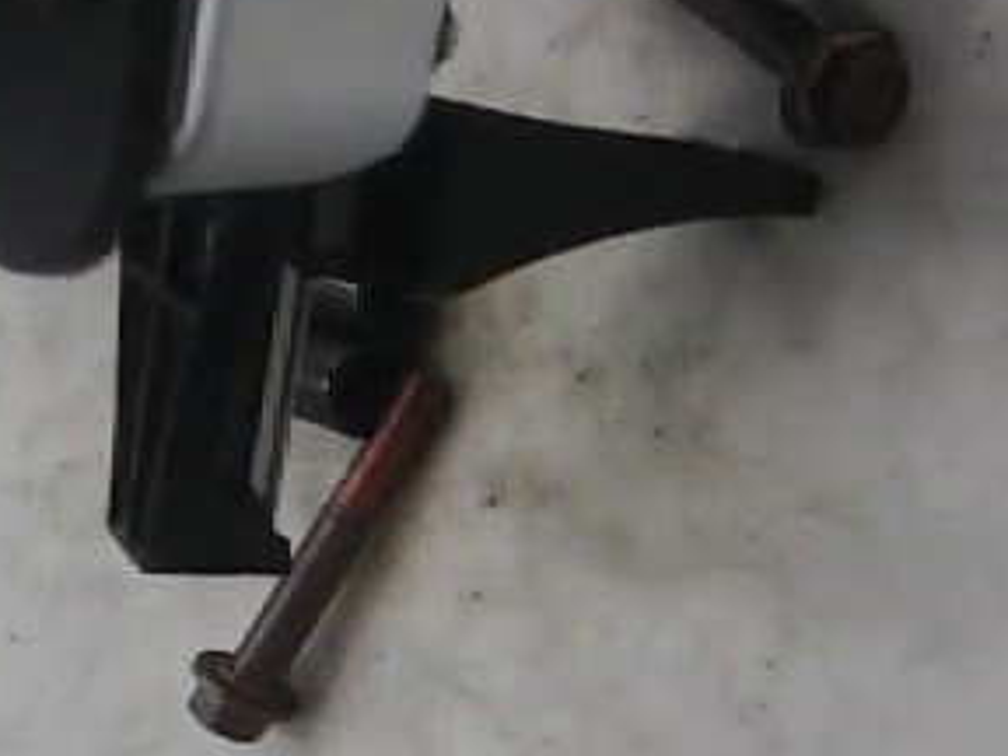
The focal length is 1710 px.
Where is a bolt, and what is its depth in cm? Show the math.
Pixel: (243, 698)
Edges: (215, 730), (450, 412)
Apparent size = sqrt((450 - 215)^2 + (730 - 412)^2) = 395 px
Actual size ≈ 7.1 cm
Depth = focal length * actual size / apparent size = 1710 * 7.1 / 395 = 30.7 cm
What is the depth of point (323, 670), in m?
0.32
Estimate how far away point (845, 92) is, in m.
0.25
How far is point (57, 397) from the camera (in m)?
0.37
